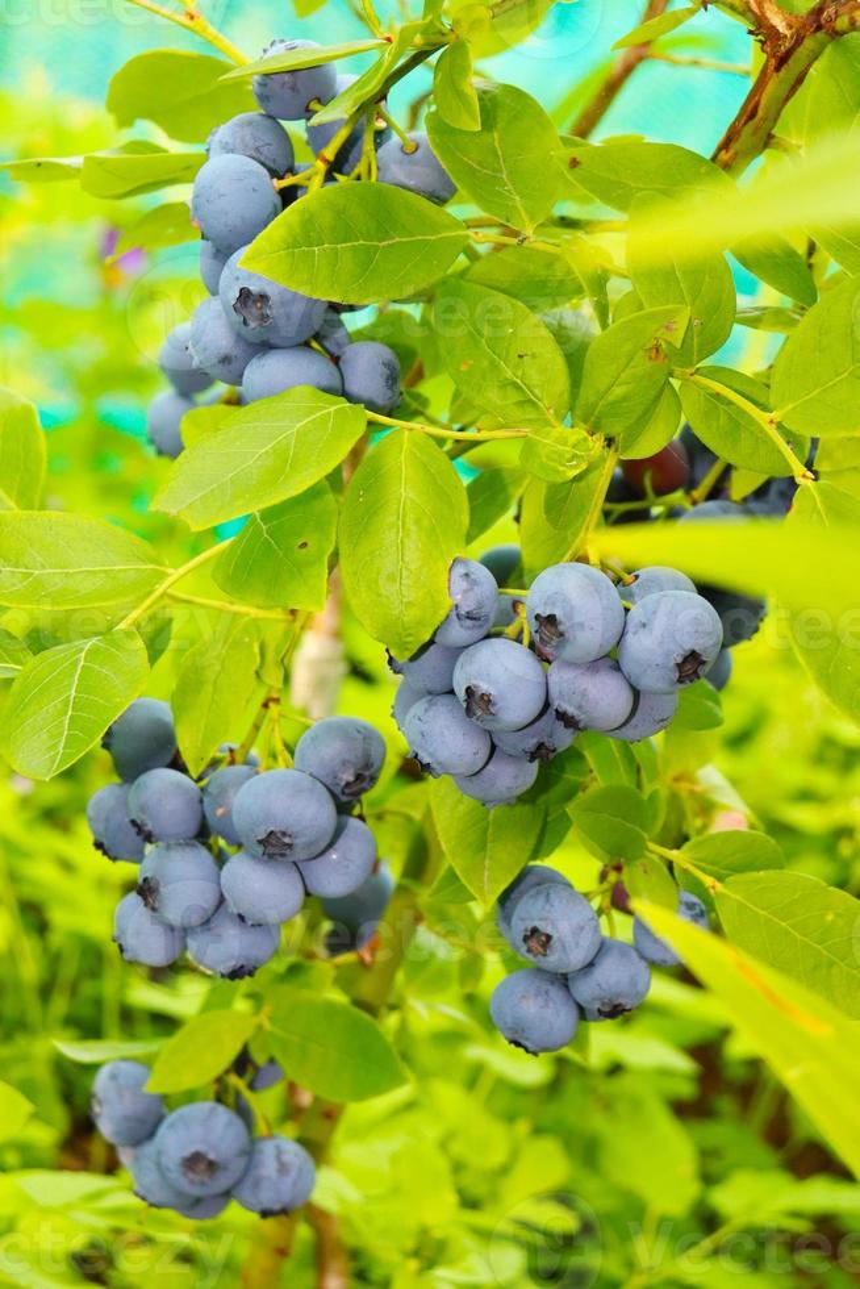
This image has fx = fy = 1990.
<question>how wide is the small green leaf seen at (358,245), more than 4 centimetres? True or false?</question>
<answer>False.</answer>
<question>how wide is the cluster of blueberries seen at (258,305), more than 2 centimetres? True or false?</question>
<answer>True.</answer>
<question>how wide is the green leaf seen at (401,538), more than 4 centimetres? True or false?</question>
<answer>False.</answer>
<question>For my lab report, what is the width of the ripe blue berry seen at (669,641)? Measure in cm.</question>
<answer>Around 1.7 centimetres across.</answer>
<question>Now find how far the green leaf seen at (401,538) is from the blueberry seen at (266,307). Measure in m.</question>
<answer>About 0.042 metres apart.</answer>
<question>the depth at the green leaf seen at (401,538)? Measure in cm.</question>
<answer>That's 30.5 centimetres.</answer>
